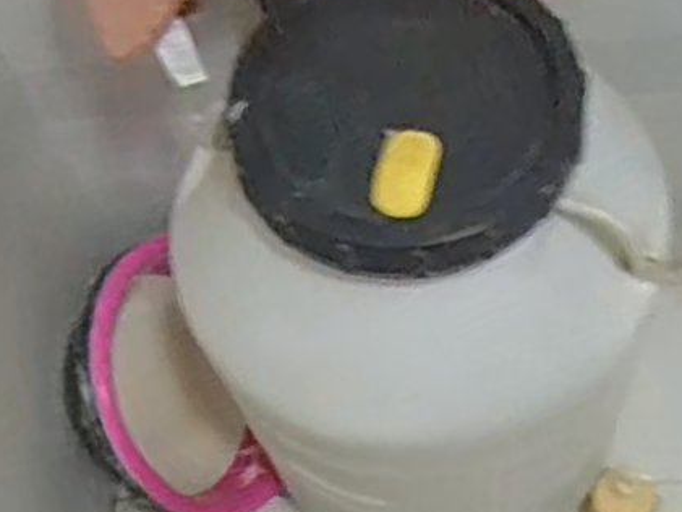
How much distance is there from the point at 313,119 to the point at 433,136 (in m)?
0.093

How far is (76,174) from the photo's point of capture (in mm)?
1242

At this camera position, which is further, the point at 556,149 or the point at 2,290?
the point at 2,290

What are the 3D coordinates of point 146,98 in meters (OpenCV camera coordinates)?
(-0.229, -0.185, 1.252)

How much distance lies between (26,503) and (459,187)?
0.699 m

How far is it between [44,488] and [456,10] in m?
0.752

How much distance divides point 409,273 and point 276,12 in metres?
0.254

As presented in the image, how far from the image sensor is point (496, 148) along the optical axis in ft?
2.479

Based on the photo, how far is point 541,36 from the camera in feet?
2.585

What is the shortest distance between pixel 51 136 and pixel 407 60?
55.6 cm

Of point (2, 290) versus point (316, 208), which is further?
point (2, 290)

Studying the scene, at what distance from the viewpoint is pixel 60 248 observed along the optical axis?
124.0 centimetres

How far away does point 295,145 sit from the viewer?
2.547 ft

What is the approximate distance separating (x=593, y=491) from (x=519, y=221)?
24.73 inches

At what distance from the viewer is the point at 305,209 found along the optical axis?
75.1cm

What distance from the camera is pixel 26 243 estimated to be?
1187 millimetres

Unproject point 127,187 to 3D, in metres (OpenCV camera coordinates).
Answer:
(-0.261, -0.083, 1.287)

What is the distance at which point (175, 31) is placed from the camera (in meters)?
0.889

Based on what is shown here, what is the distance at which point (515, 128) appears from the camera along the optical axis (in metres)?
0.766

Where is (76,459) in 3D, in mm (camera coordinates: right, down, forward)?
(-335, 259, 1305)
